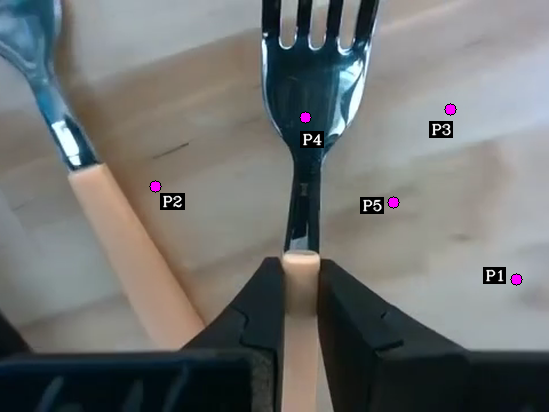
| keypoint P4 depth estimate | 8.7 cm. |
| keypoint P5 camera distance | 11.6 cm. |
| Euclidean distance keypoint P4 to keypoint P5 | 4.6 cm. |
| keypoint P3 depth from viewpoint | 10.2 cm. |
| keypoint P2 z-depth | 11.1 cm. |
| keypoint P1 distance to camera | 13.3 cm. |
